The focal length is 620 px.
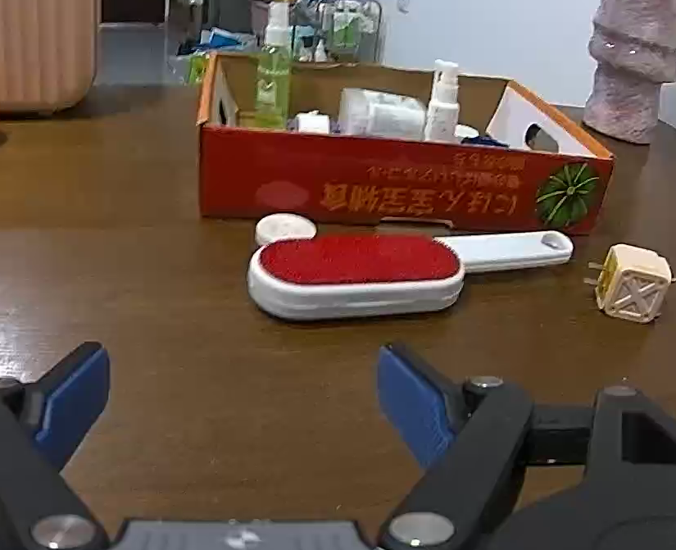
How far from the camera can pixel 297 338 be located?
33.7 centimetres

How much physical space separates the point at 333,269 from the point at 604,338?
0.18 meters

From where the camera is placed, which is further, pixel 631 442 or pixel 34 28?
pixel 34 28

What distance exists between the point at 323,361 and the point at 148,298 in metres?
0.11

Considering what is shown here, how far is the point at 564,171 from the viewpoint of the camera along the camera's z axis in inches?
17.83

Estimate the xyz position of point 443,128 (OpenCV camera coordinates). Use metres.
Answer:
(0.101, -0.135, 0.559)

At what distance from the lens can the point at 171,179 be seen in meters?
0.48

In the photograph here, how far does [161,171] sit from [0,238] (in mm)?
159

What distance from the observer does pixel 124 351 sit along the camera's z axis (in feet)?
1.00

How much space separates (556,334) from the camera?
14.59 inches

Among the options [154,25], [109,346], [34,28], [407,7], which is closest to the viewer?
[109,346]

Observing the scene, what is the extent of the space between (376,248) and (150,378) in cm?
15.6

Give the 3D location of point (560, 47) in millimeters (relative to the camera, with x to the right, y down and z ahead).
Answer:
(499, -474, 1212)

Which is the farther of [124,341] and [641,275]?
[641,275]

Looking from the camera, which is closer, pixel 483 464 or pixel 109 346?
pixel 483 464

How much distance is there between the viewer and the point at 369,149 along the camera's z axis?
418 millimetres

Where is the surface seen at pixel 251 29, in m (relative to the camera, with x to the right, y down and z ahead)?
(-0.428, -1.261, 2.954)

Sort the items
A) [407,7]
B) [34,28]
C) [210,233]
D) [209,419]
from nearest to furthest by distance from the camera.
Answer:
[209,419]
[210,233]
[34,28]
[407,7]

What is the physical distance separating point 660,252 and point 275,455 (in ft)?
1.30

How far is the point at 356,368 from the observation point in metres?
0.32

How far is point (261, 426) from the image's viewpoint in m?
0.28

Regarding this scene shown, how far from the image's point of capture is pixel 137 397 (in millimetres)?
280

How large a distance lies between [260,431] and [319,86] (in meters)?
0.43
